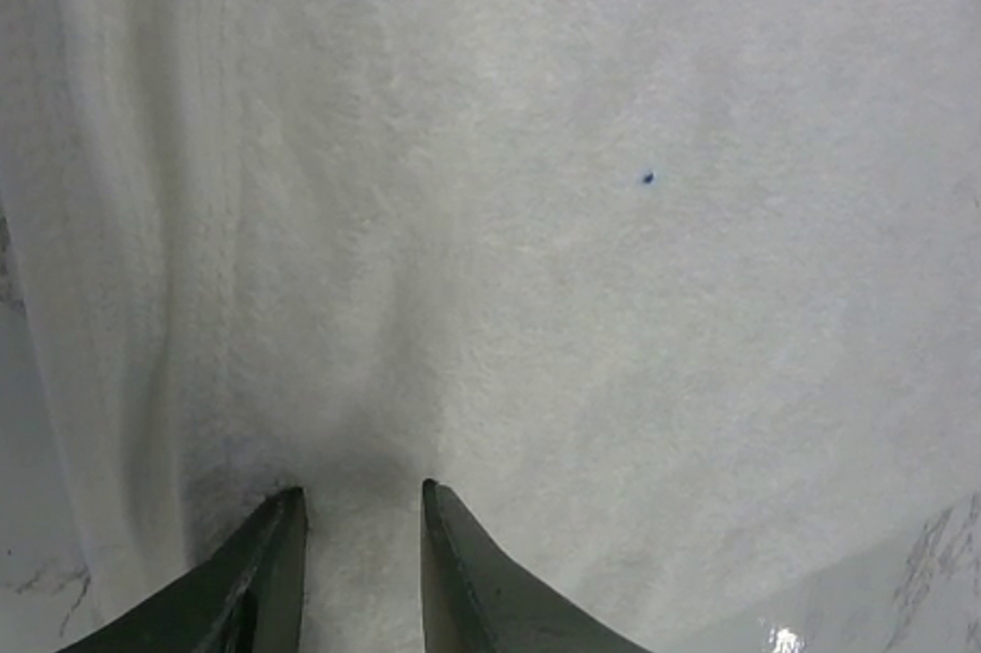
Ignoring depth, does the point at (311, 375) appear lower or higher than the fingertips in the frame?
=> higher
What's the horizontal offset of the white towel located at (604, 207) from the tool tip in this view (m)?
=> right 0.050 meters
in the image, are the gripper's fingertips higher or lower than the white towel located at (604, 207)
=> lower
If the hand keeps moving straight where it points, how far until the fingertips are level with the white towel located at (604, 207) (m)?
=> 0.058 meters
